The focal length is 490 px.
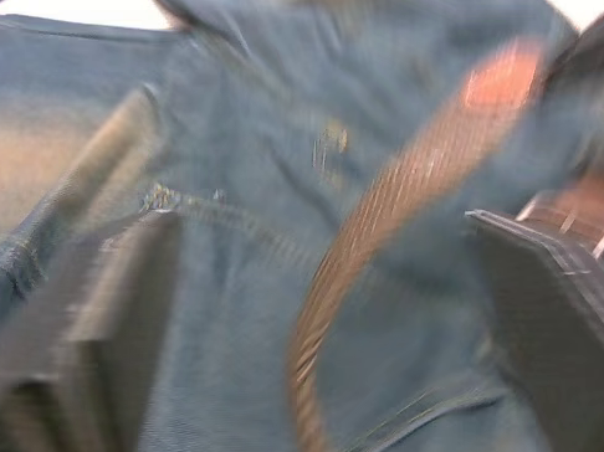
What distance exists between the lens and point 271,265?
0.275m

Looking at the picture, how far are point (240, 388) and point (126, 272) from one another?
0.178m

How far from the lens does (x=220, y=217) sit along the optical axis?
0.293 metres

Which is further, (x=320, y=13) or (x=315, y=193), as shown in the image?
(x=320, y=13)

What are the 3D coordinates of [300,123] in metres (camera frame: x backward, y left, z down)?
(-0.342, 0.002, -0.072)

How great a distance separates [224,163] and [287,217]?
0.061m

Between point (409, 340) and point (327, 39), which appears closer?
point (409, 340)

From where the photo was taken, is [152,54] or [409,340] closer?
[409,340]

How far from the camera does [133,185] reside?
30.7cm

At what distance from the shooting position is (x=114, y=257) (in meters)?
0.071

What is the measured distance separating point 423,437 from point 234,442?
84mm

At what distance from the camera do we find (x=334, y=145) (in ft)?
1.081

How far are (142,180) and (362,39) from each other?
8.49 inches

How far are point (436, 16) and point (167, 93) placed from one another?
243 mm

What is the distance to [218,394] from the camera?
23.2cm

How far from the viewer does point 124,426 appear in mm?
70

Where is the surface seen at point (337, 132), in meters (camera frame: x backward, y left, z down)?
(-0.337, -0.024, -0.065)

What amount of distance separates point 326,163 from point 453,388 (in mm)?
157

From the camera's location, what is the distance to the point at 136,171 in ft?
1.027

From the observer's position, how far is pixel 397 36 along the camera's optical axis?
403 mm

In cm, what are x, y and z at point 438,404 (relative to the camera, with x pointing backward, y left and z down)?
(-23.0, -6.3, 8.2)
